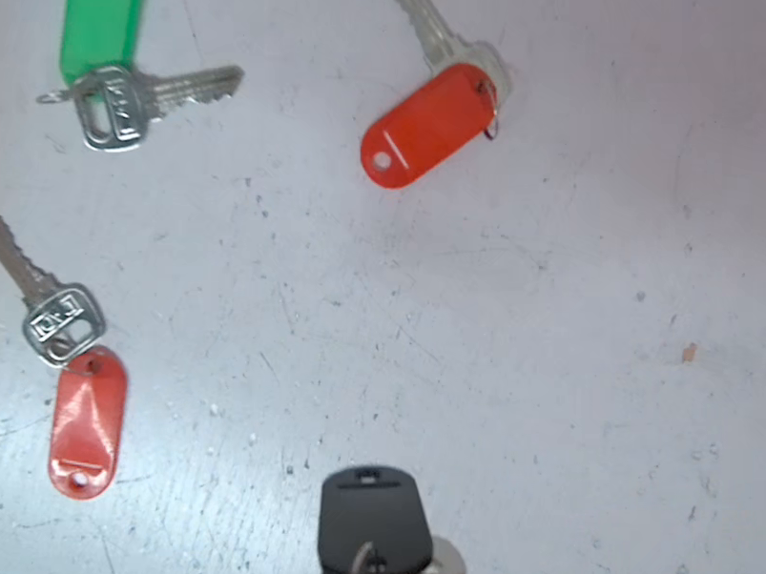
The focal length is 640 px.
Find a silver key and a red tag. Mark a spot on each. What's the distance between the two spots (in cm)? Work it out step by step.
Silver key: pixel (65, 323), depth ~ 21.4 cm
Red tag: pixel (91, 391), depth ~ 21.7 cm
Gap across the image ~ 2.3 cm
Depth gap = 21.7 - 21.4 = 0.3 cm
Straight-line distance = sqrt(gap across the image**2 + depth gap**2) = sqrt(2.3**2 + 0.3**2) = 2.3 cm
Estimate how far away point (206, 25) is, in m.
0.205
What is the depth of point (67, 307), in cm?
21.4
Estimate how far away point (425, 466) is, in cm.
22.7
